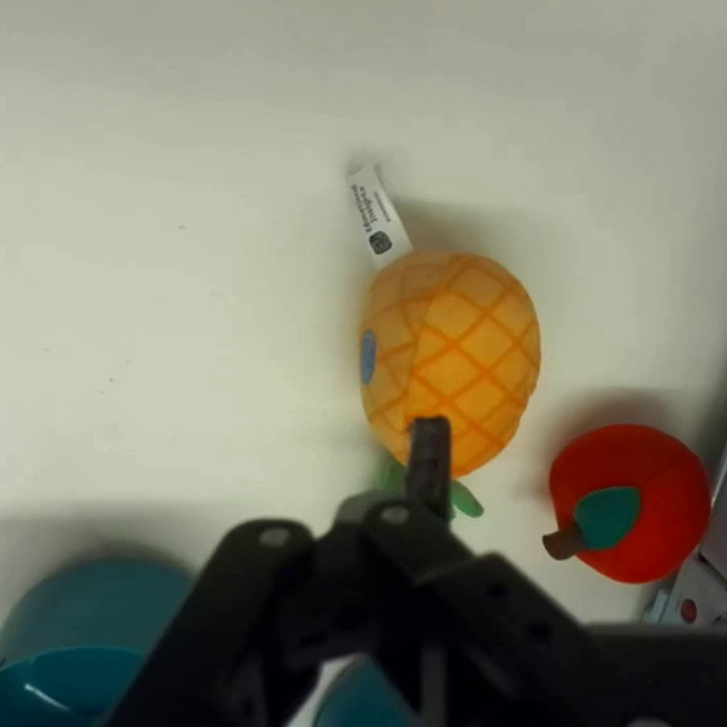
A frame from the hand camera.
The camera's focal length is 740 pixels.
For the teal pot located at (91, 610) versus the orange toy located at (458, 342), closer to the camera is the orange toy.
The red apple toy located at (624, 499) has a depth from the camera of 32.8cm.
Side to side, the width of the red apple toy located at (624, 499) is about 7.4cm.
